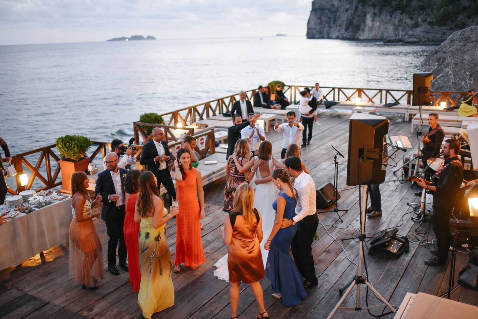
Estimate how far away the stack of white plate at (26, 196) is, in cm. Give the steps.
Endpoints: (19, 194), (35, 194)
Real size ≈ 22.6 cm
Apparent size = 35 − 19 = 16 px
Focal length ≈ 370 px
Distance from the camera = focal length × real size / apparent size = 370 × 22.6 / 16 = 522.6 cm
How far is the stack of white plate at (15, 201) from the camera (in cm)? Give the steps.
Endpoints: (6, 202), (22, 199)
Real size ≈ 22.6 cm
Apparent size = √((22 − 6)² + (202 − 199)²) = 16 px
Distance from the camera = focal length × real size / apparent size = 370 × 22.6 / 16 = 522.6 cm
